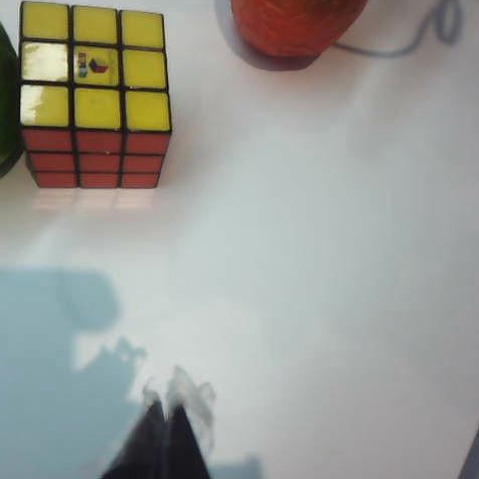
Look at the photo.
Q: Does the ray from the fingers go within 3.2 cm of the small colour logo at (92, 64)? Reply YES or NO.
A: NO
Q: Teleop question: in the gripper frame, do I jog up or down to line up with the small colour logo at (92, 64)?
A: It's up.
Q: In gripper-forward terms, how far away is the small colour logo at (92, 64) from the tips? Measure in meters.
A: Close to 0.124 m.
